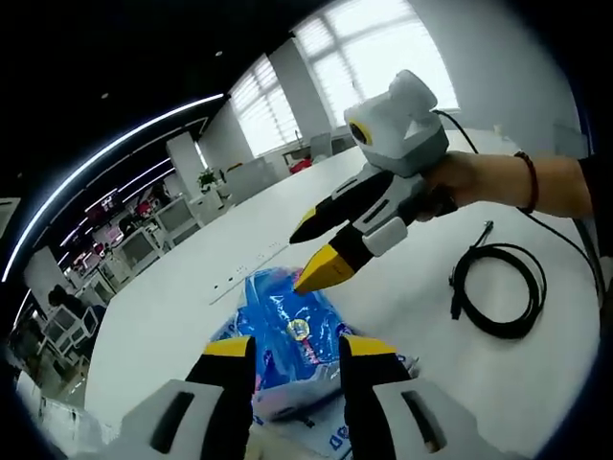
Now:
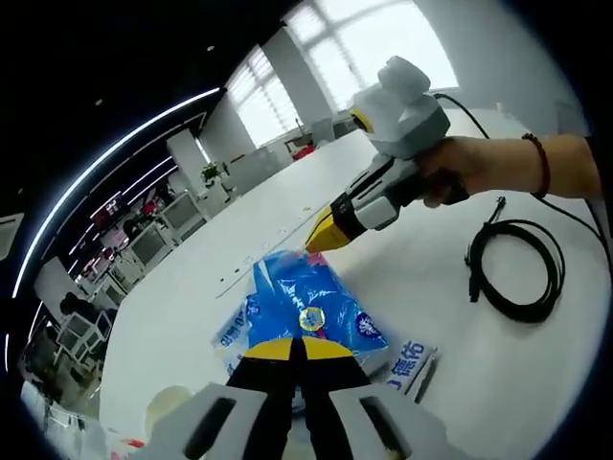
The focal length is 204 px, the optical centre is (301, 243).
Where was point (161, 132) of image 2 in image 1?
[162, 133]
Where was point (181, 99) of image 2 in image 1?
[184, 102]
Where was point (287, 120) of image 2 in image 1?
[287, 131]
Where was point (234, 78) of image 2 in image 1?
[238, 85]
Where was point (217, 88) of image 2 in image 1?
[221, 94]
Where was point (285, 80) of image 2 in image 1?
[288, 92]
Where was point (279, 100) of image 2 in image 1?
[280, 111]
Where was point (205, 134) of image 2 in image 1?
[205, 139]
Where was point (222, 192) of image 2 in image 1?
[217, 198]
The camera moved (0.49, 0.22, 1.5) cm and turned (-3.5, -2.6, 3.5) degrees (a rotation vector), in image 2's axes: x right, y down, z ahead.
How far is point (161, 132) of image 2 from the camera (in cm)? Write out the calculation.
Same point in image 1: (162, 133)
Lens distortion: too large to triangulate
Estimated depth ≈ 372.7 cm
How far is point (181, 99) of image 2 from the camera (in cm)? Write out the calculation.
Same point in image 1: (184, 102)
Lens distortion: too large to triangulate
Estimated depth ≈ 289.0 cm
